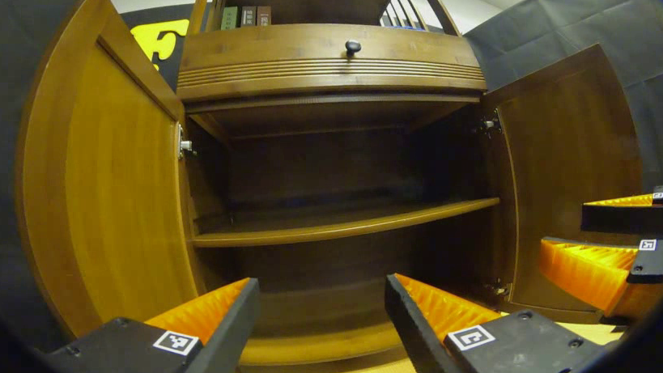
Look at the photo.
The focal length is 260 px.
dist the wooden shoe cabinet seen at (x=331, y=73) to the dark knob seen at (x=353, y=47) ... 6.5 cm
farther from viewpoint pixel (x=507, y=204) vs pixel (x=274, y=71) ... Pixel (x=507, y=204)
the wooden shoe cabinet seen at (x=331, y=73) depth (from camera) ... 36.7 cm
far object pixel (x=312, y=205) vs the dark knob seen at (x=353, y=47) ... Pixel (x=312, y=205)
